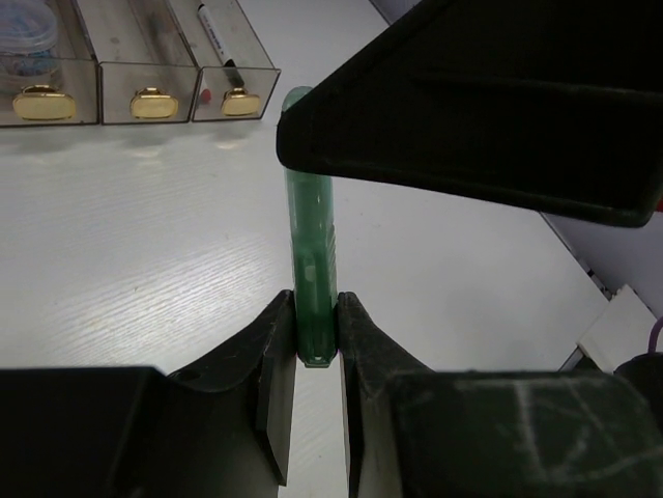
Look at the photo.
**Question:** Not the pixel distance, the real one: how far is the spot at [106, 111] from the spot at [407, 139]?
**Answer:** Around 0.338 m, point to point.

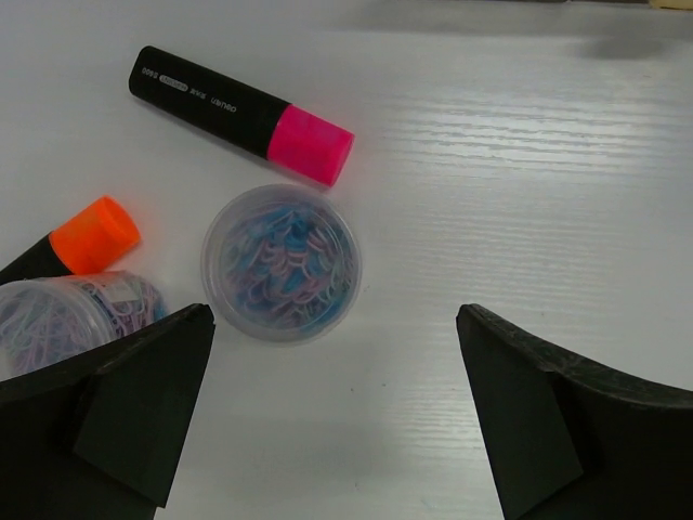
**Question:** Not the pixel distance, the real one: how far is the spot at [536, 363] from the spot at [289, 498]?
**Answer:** Around 0.173 m, point to point.

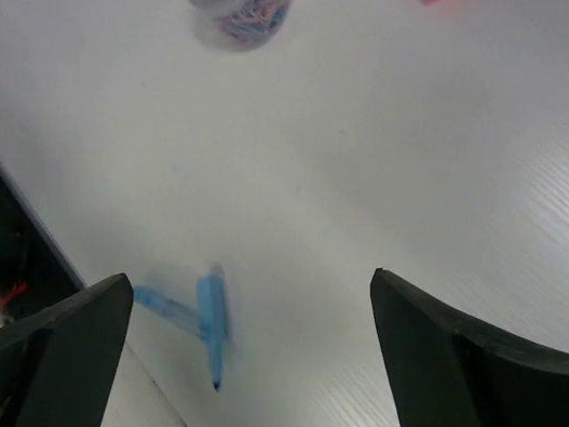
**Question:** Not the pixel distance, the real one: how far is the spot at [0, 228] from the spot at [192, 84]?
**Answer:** Around 0.211 m, point to point.

